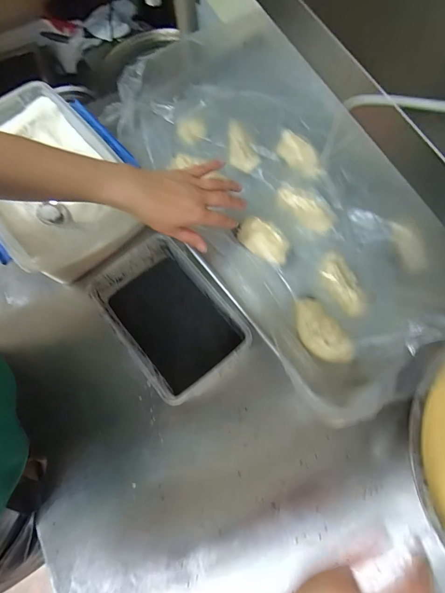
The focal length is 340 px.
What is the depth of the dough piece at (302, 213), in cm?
52.7
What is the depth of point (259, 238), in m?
0.510
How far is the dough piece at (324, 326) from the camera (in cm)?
47.5
